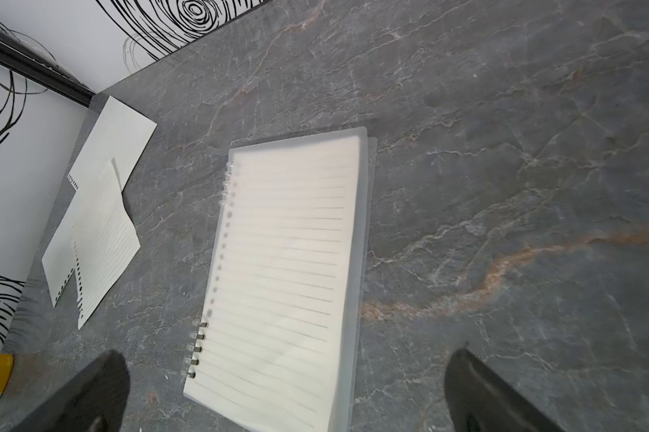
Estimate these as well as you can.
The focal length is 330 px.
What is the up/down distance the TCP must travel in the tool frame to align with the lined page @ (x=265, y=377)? Should be 14.6 centimeters down.
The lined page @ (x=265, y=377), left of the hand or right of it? That's left.
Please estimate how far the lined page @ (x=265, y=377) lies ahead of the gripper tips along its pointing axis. 9.6 centimeters.
